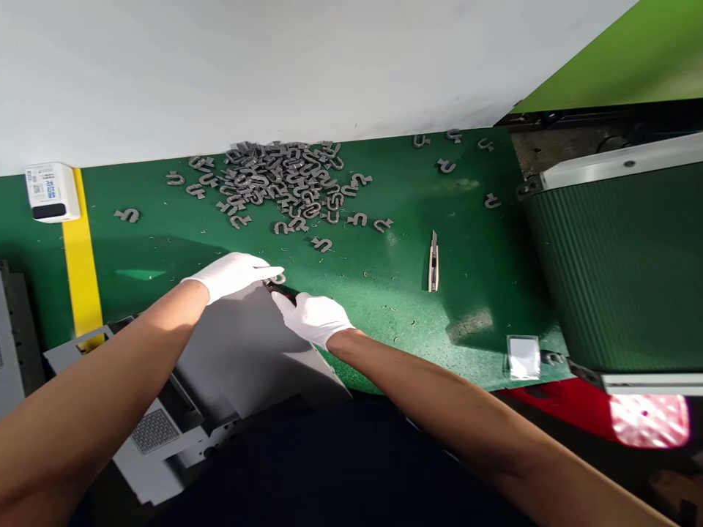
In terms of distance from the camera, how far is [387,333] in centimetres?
46.2

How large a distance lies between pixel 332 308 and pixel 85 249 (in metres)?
0.509

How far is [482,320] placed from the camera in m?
0.516

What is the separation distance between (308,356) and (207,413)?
227mm

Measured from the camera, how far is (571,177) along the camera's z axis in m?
0.406

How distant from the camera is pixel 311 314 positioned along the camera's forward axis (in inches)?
13.97

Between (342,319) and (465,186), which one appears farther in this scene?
(465,186)

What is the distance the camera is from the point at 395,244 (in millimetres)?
500

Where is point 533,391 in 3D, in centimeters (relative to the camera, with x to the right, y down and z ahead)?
(99.1, 93.4, 138.3)

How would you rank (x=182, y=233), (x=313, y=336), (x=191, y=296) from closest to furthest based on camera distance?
(x=191, y=296) < (x=313, y=336) < (x=182, y=233)

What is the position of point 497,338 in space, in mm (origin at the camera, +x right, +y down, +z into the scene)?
(302, 209, 521)

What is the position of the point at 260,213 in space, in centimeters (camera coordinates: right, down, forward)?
(-18.9, -13.6, 46.2)

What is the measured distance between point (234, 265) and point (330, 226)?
0.224m

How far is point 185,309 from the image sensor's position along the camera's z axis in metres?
0.260

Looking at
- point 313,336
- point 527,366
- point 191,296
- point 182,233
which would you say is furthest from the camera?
point 527,366

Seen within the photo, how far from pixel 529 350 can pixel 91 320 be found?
88.5 cm

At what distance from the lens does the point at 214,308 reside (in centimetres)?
39.0

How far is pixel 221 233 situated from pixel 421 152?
19.21 inches

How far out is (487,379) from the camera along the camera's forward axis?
49.9 centimetres

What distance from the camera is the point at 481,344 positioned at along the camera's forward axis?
510mm

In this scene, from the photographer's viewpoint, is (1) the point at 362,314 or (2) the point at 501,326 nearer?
(1) the point at 362,314

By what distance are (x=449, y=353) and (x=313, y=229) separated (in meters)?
0.429

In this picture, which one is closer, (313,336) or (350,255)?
(313,336)
